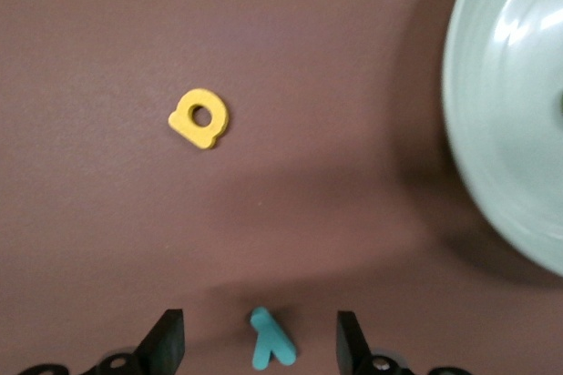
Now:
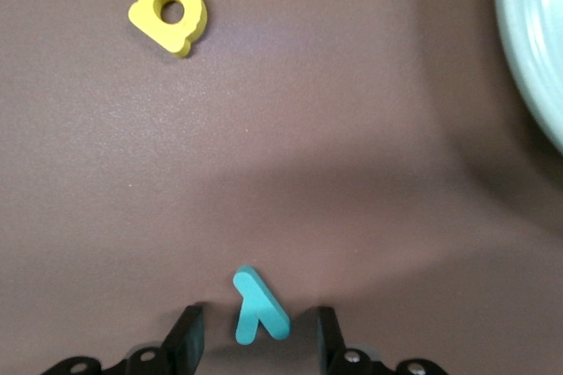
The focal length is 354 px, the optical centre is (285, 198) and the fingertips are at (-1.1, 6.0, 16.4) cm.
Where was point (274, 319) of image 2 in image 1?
[283, 349]
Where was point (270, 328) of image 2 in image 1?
[280, 356]
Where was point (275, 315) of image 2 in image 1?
[284, 346]
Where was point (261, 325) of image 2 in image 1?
[273, 354]
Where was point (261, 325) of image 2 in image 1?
[273, 354]
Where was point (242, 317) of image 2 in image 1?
[257, 348]
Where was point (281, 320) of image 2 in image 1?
[288, 350]
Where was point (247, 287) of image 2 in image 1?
[261, 324]
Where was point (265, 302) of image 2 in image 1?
[276, 336]
